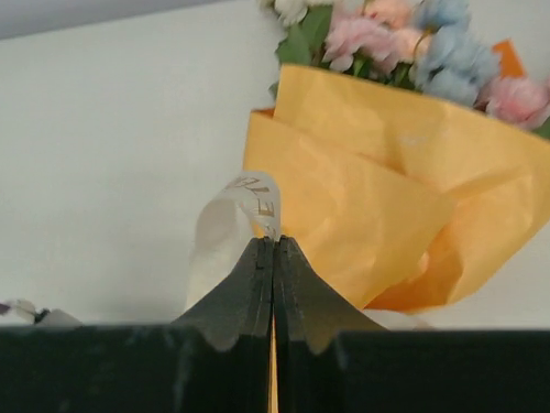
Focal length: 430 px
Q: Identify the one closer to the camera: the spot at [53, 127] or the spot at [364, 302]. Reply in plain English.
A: In the depth comparison of the spot at [53, 127] and the spot at [364, 302], the closer one is the spot at [364, 302].
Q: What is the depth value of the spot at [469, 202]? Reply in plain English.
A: The distance between the lens and the spot at [469, 202] is 348 mm.
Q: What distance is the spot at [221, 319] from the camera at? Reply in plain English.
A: The camera is separated from the spot at [221, 319] by 79 mm.
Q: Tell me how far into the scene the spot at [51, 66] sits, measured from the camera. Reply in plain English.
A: Relative to the camera, the spot at [51, 66] sits at a depth of 630 mm.
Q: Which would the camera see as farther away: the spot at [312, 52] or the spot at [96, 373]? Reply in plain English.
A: Of the spot at [312, 52] and the spot at [96, 373], the more distant from the viewpoint is the spot at [312, 52].
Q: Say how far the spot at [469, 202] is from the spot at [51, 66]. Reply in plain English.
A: The spot at [51, 66] lies at a distance from the spot at [469, 202] of about 602 mm.
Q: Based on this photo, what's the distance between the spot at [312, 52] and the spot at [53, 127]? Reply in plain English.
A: Straight-line distance, the spot at [312, 52] to the spot at [53, 127]: 382 mm.
